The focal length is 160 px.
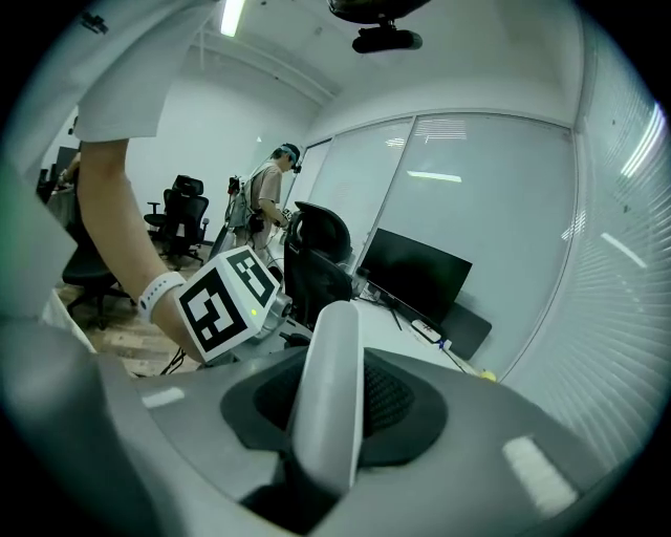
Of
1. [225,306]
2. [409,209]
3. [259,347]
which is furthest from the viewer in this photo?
[409,209]

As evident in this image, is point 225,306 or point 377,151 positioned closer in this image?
point 225,306

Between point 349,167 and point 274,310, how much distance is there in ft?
6.14

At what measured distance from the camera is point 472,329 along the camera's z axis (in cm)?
65.1

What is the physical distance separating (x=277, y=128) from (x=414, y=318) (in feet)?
11.53

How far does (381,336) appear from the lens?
671 millimetres

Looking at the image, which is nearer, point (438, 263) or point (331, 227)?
point (331, 227)

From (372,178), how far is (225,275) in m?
1.55

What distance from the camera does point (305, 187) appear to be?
2306 millimetres

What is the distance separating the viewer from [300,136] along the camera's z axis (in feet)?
8.10

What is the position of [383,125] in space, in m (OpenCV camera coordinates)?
(0.498, -1.508, 1.273)

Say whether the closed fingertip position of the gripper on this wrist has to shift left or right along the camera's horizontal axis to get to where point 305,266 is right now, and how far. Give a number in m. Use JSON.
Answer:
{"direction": "left", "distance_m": 0.097}

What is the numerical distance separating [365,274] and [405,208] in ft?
2.04

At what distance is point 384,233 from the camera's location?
3.286 feet

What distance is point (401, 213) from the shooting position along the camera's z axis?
3.641 feet

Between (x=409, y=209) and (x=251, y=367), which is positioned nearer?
(x=251, y=367)

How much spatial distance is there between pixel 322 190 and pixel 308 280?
1.72 meters

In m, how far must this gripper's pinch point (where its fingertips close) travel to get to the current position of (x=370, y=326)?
0.67

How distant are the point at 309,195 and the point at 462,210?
6.211 feet

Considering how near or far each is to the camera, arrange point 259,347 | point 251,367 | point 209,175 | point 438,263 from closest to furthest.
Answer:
point 251,367
point 259,347
point 438,263
point 209,175

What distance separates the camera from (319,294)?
0.53 m

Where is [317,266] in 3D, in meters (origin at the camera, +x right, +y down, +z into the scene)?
(-0.057, -0.011, 0.502)

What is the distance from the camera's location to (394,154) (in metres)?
1.16

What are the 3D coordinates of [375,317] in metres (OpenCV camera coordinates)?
(0.221, 0.255, 0.832)

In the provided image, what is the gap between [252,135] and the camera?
2080mm

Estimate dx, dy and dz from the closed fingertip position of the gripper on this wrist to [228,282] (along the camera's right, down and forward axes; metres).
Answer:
(-0.067, -0.045, -0.009)

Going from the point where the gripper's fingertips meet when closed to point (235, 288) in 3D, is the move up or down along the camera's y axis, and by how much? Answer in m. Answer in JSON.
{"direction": "up", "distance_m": 0.040}
